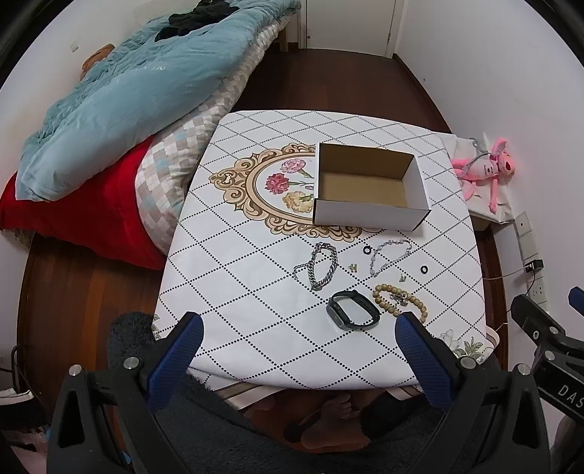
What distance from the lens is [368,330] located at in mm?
292

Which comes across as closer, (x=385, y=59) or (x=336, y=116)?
(x=336, y=116)

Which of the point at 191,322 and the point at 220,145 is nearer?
the point at 191,322

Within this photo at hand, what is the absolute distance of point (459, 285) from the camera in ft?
1.014

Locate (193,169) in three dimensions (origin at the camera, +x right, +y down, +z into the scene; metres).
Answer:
(-0.224, -0.154, 0.481)

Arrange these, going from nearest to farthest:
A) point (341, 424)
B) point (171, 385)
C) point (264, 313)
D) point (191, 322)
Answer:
point (171, 385)
point (191, 322)
point (264, 313)
point (341, 424)

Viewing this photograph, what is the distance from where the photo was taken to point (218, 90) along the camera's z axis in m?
0.557

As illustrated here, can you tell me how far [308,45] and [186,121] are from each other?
1967 mm

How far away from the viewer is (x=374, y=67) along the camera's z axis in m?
1.487

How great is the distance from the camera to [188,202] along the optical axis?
1.286 feet

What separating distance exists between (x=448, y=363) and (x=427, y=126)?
149.8 centimetres

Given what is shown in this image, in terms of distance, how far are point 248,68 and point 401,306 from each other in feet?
2.928

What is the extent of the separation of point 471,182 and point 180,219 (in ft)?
3.294

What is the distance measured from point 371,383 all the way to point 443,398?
0.838 ft

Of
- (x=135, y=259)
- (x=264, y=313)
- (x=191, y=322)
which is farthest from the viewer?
(x=135, y=259)

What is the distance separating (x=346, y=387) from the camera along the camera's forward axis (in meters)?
0.262

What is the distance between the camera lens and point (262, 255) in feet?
1.135

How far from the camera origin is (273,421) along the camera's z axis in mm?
552

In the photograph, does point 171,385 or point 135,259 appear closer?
point 171,385

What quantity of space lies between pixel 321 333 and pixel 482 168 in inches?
34.53

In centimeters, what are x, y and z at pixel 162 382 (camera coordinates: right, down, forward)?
(-4.8, 5.3, 6.3)

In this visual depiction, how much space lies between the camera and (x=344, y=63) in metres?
1.498

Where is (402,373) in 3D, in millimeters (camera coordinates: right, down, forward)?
(156, 192, 260)
